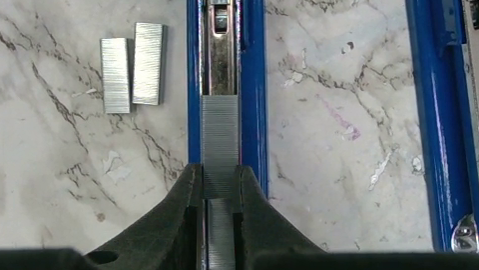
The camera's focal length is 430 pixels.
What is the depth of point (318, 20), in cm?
18.7
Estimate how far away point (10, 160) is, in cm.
20.6
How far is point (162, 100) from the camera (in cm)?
19.7
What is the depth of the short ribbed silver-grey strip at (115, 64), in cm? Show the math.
Actual size ≈ 3.3 cm
Opposite edges: (115, 38), (115, 113)
Size in pixels = 113 - 38 = 75 px
Distance from the camera = focal length · actual size / size in pixels = 430 · 3.3 / 75 = 18.9 cm
